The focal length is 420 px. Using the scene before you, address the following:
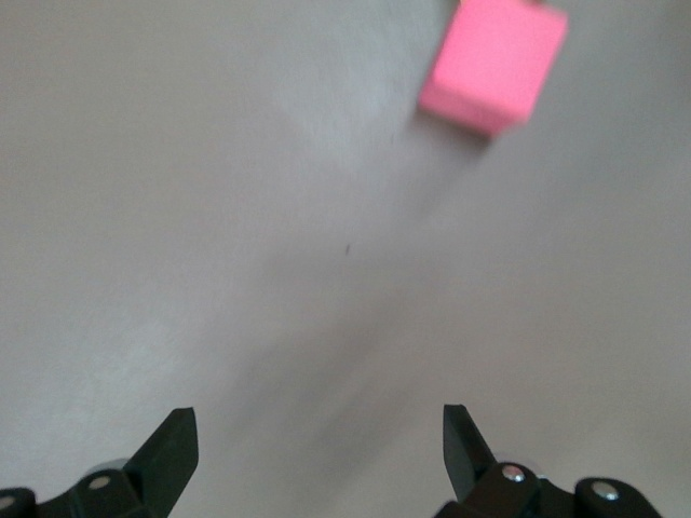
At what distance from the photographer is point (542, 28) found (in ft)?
0.784

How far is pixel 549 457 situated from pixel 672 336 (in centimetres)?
13.6

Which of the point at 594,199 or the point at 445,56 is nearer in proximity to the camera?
the point at 445,56

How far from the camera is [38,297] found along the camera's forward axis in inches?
12.60

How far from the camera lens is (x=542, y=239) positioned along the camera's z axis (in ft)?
1.030

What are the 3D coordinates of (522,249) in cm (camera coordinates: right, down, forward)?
(13.2, -0.8, 31.5)

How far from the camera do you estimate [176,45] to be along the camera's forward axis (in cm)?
29.4

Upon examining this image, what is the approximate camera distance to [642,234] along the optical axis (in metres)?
0.313

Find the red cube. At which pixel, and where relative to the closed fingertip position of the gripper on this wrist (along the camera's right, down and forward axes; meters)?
(495, 64), offset (0.096, -0.174, 0.078)

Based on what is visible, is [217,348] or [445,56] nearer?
[445,56]

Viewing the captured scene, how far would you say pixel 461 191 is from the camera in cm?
30.9

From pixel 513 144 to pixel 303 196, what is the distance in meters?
0.158

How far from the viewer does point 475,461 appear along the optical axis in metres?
0.114

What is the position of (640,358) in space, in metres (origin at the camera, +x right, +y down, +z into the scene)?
(0.232, 0.078, 0.328)

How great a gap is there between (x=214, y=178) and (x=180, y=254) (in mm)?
63

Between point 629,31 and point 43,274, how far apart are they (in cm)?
46.7

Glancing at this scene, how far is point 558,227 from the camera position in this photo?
0.313 metres

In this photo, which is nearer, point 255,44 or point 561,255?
point 255,44
